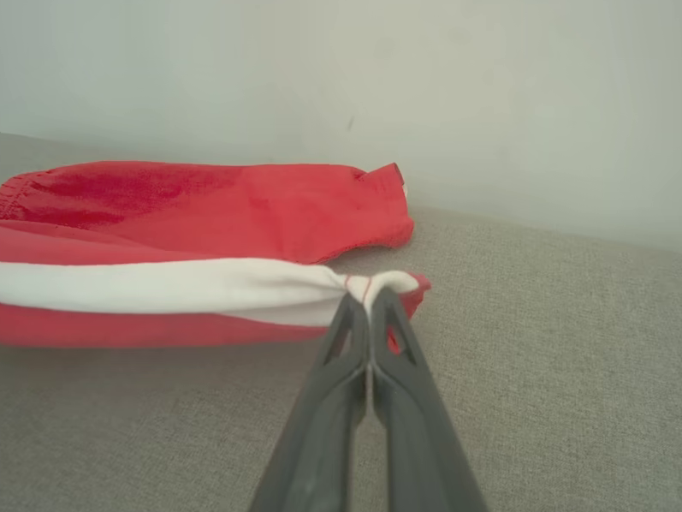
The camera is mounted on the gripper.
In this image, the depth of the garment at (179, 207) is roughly 384 mm.
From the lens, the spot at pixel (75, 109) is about 690 mm away.
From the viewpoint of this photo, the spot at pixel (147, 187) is 395 mm away.
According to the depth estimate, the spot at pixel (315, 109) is 543 mm from the camera.
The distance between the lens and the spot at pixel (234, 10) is 509 mm.
